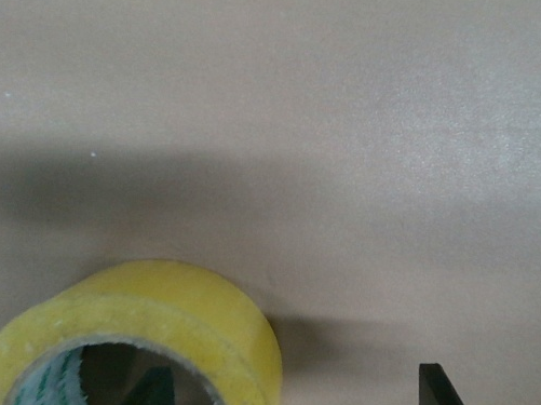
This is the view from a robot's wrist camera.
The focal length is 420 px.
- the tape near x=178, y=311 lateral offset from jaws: 3.7 centimeters left
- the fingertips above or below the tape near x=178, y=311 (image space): below
